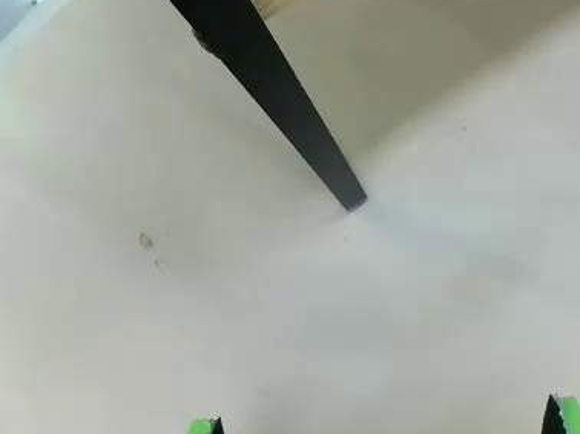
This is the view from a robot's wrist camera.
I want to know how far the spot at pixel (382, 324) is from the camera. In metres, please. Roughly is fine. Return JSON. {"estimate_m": 0.23}
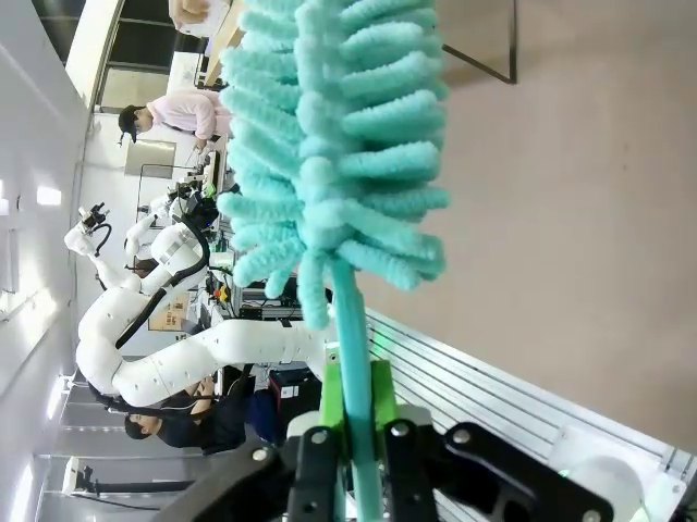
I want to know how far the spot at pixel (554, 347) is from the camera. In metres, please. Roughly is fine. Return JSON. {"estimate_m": 0.41}
